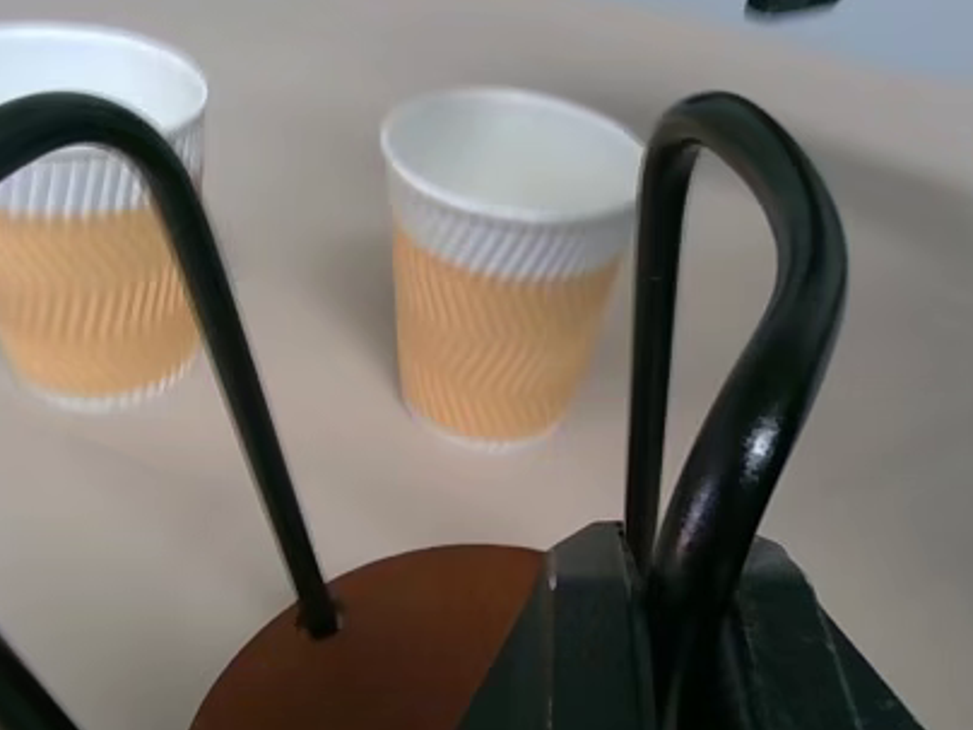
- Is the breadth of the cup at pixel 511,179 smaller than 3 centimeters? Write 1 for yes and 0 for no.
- 0
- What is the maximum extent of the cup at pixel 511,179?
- Best guess, 10.2 centimeters.
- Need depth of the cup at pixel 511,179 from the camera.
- 28.0 centimeters from the camera.
